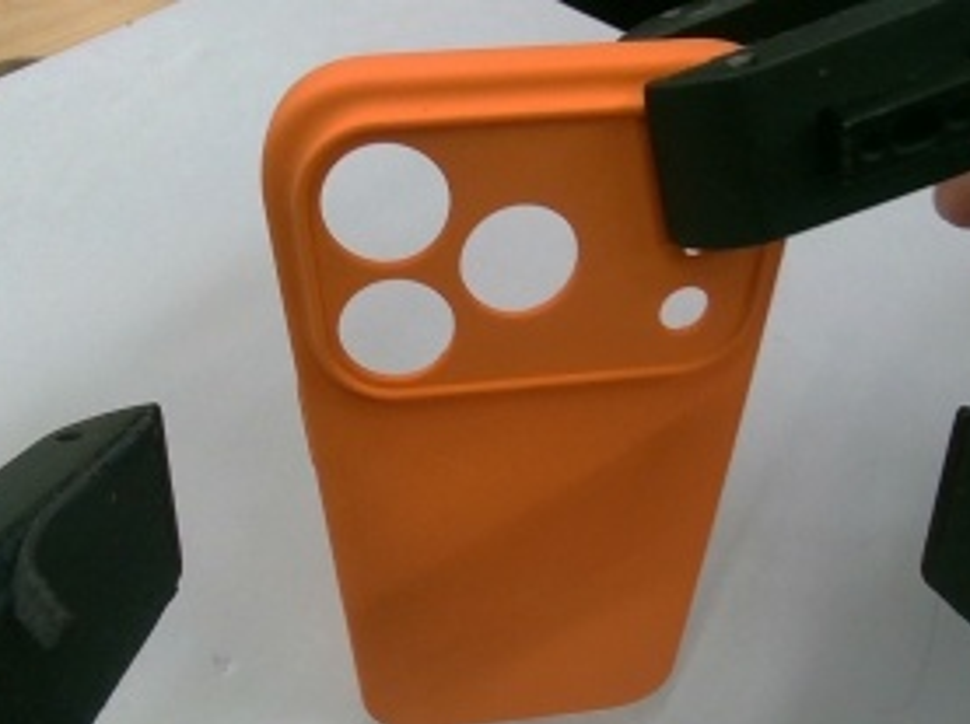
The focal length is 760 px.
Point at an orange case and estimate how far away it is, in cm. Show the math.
Location: (523, 463)
Endpoints: (303, 408), (757, 343)
Size in pixels = √((757 − 303)² + (408 − 343)²) = 459 px
True size ≈ 7.2 cm
Distance = focal length × true size ÷ size in pixels = 760 × 7.2 ÷ 459 = 11.9 cm
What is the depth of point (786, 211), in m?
0.10
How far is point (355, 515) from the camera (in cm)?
13.1
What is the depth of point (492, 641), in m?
0.16
